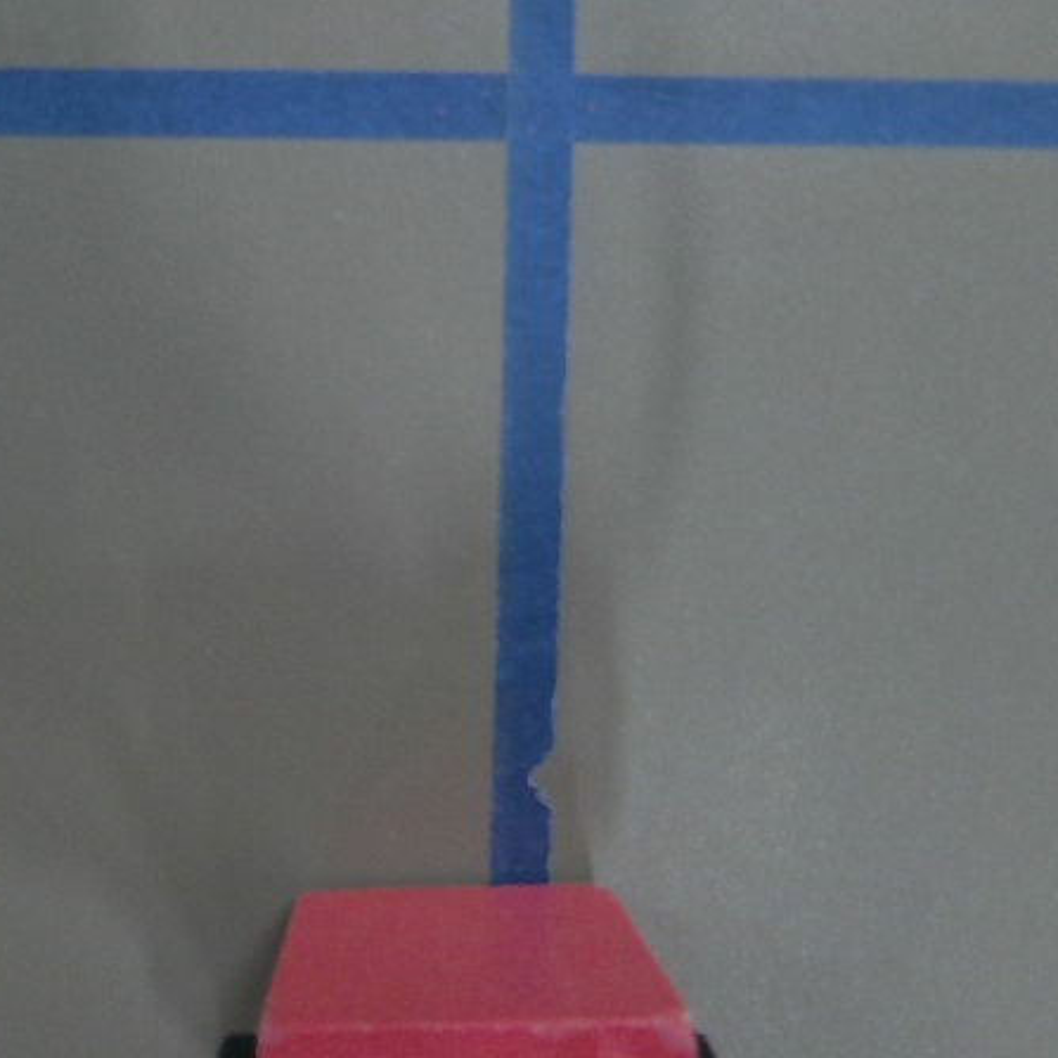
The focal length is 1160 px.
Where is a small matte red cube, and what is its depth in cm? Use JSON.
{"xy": [578, 988], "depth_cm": 14.5}
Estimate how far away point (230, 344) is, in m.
0.18
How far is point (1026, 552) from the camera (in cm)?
18.5
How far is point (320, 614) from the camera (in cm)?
18.5
